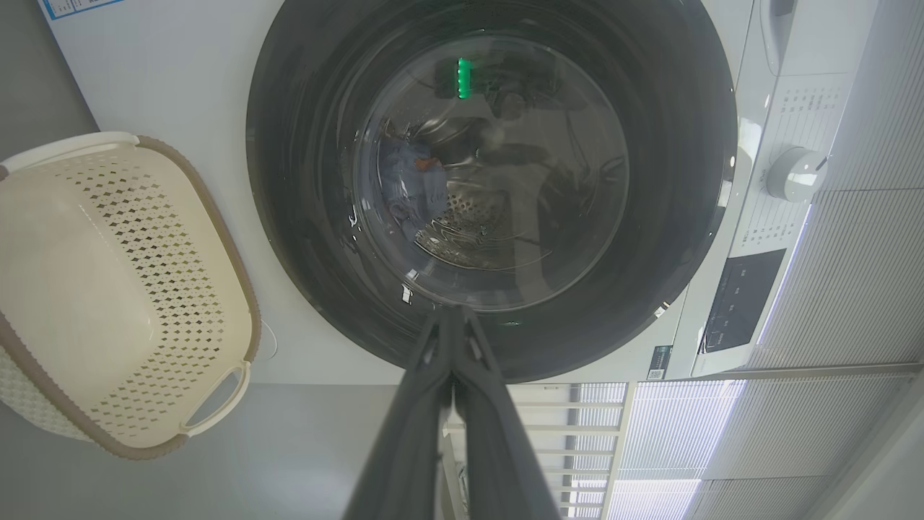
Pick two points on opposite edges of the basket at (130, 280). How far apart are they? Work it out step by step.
Actual span ~ 29.3 cm
Opposite edges: (130, 134), (130, 458)
Span in pixels = 458 - 134 = 324 px
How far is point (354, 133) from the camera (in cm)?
34.9
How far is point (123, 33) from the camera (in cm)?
32.6
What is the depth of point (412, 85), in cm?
33.9
